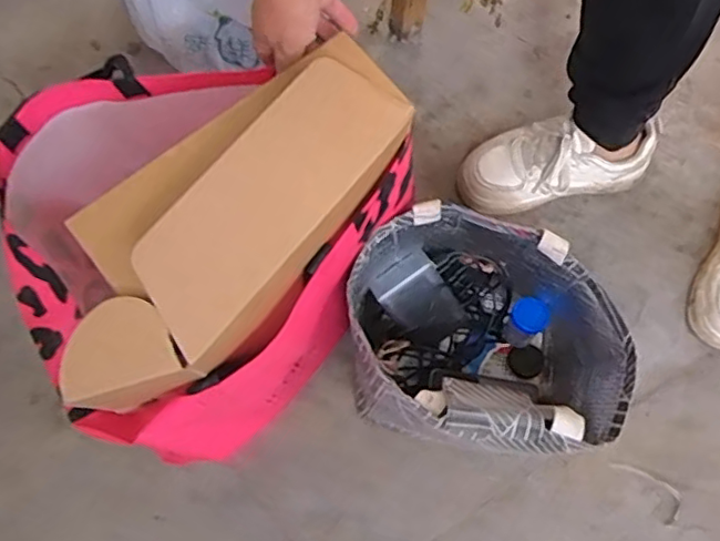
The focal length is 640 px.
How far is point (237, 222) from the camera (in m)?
0.43
